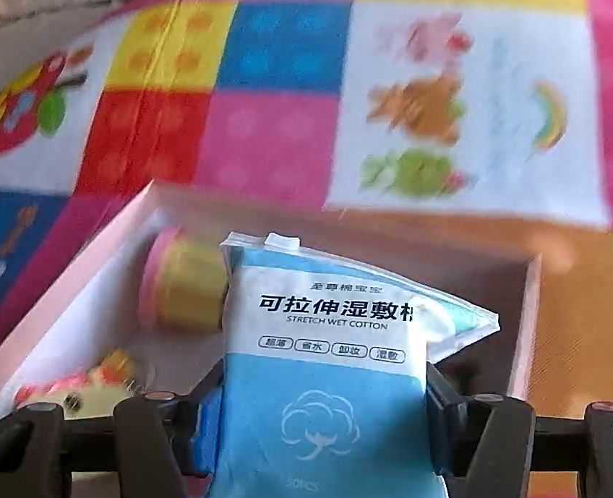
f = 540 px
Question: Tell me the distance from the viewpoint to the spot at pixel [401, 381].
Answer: Approximately 4.6 inches

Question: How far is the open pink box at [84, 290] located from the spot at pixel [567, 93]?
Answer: Approximately 14.1 inches

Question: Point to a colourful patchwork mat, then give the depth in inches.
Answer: [287, 59], 16.0 inches

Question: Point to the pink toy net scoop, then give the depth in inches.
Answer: Not in view

